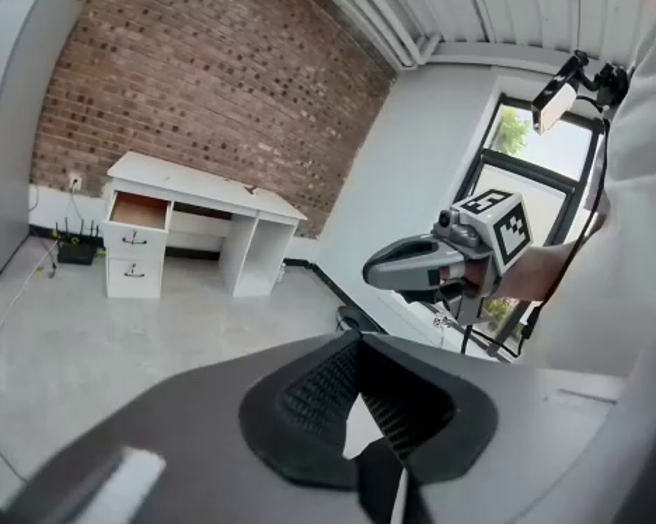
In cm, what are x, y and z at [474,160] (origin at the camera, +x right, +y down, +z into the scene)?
(131.4, -89.8, 148.9)

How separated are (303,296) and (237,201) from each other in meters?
1.118

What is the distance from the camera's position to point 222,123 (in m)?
1.323

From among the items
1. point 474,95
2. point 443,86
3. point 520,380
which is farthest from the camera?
point 443,86

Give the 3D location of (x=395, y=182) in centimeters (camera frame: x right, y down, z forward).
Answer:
(64.7, -75.9, 186.1)

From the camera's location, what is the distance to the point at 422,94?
1.620 meters

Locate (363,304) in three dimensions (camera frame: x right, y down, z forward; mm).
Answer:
(346, 427, 2070)

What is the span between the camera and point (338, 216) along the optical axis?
7.785ft

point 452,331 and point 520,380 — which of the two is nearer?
point 520,380

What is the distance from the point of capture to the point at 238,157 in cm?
154.6

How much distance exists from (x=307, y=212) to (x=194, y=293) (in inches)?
53.47

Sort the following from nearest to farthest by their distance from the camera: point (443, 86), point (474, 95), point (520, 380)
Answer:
point (520, 380)
point (474, 95)
point (443, 86)

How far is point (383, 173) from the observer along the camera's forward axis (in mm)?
1967

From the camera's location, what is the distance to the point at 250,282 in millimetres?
1653

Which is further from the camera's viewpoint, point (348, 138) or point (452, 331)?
point (348, 138)

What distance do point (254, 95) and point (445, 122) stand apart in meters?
1.669

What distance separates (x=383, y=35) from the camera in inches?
49.33

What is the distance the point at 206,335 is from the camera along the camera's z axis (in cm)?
120.3

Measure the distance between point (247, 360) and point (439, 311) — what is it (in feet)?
6.128

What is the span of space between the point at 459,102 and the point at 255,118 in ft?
5.947

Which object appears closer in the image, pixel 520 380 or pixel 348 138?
pixel 520 380

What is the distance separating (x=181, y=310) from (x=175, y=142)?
1147 mm

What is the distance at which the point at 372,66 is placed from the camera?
160.3 centimetres
